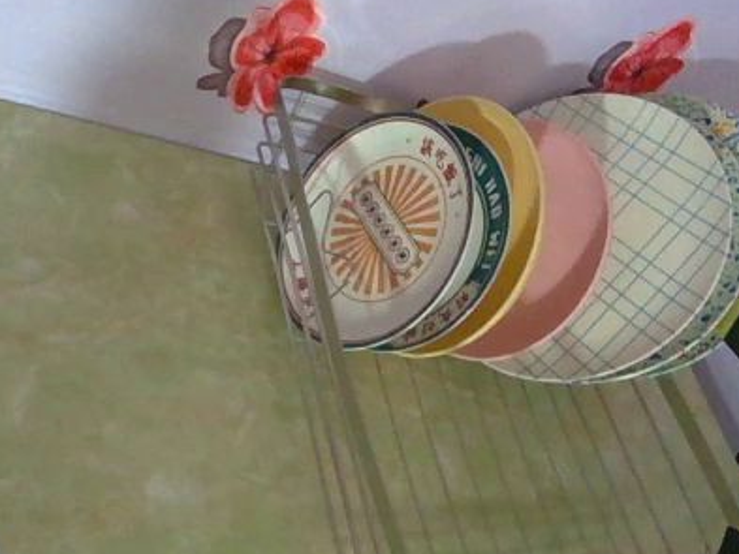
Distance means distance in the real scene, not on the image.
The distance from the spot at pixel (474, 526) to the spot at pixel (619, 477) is 18.9 centimeters.
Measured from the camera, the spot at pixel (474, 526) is 55.6 centimeters away.
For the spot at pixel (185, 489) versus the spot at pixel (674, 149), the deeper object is the spot at pixel (674, 149).
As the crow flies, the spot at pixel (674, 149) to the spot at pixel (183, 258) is 39.2 centimeters.
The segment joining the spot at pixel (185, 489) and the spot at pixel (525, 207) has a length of 28.4 centimeters.
